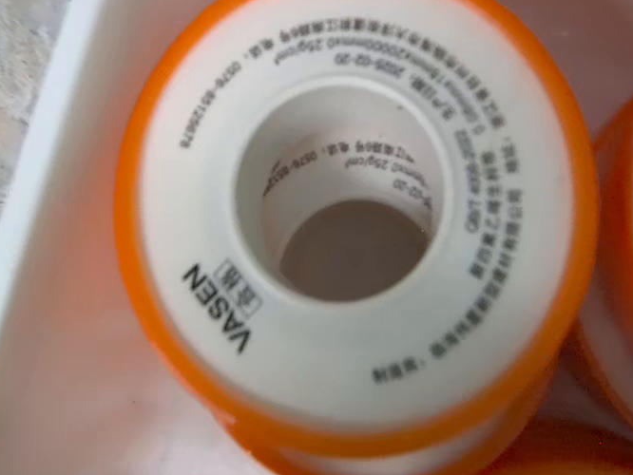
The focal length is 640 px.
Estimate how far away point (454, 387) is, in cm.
8.7
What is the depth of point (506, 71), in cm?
9.2
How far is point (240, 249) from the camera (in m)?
0.10
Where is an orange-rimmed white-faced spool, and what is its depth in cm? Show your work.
Pixel: (265, 273)
Endpoints: (128, 128), (574, 311)
Apparent span = sqrt((574 - 128)^2 + (311 - 128)^2) = 482 px
True span ≈ 6.8 cm
Depth = focal length * true span / apparent span = 640 * 6.8 / 482 = 9.0 cm
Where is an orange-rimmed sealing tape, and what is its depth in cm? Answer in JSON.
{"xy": [621, 234], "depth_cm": 9.1}
